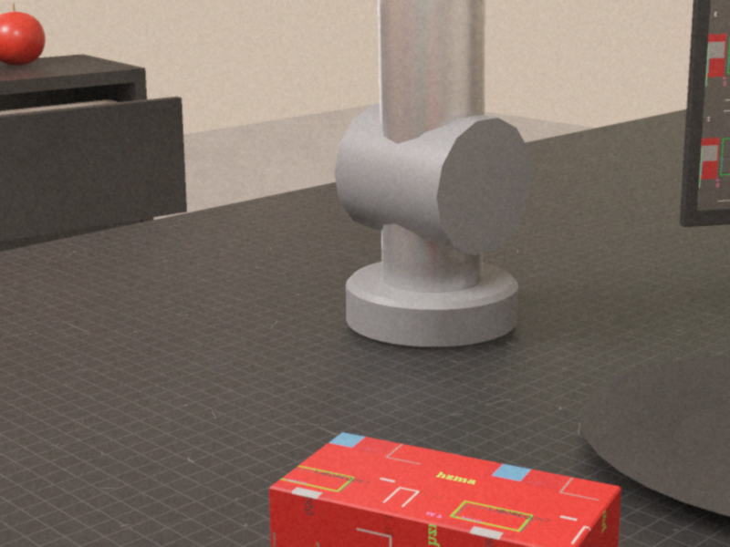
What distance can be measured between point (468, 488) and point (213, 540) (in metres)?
0.178

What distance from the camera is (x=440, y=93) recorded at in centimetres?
89.3

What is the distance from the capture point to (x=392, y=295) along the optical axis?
3.042 ft

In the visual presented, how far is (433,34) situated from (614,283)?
0.987 feet

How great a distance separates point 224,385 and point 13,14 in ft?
3.342

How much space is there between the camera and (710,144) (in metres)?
0.921

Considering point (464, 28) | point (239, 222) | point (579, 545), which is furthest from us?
point (239, 222)

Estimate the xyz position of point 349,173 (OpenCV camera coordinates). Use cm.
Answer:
(-1.1, -7.1, 94.2)

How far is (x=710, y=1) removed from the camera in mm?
893

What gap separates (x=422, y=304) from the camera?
0.912 metres

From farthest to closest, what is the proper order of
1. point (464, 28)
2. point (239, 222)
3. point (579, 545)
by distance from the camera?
point (239, 222) > point (464, 28) > point (579, 545)

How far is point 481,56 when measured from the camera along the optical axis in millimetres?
908

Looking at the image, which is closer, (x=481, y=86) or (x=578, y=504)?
(x=578, y=504)

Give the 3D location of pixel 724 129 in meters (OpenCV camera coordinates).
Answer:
(0.251, -0.101, 0.920)

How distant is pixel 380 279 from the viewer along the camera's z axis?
967mm

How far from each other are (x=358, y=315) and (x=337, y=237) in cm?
28.8

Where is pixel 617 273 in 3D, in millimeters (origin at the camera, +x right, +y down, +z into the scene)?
(211, 0, 1103)

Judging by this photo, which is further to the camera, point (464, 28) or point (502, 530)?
point (464, 28)

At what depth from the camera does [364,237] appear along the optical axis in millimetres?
1222

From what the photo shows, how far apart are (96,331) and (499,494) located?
51.3 centimetres

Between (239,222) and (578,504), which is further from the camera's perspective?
(239,222)

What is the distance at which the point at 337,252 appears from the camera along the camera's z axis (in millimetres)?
1171

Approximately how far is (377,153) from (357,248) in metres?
0.271
